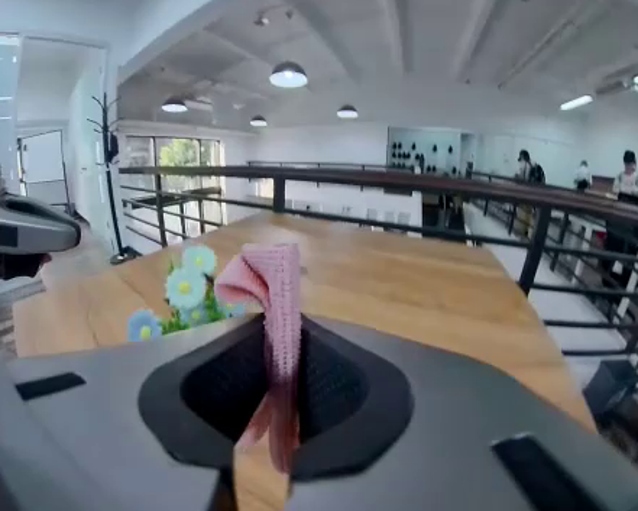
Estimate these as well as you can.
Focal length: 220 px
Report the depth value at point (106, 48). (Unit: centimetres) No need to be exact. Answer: 92
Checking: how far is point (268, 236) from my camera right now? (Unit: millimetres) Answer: 741
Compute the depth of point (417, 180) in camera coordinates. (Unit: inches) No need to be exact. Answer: 33
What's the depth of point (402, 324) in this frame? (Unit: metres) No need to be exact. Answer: 0.41
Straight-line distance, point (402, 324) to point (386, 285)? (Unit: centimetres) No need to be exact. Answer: 12
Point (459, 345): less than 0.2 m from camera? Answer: No
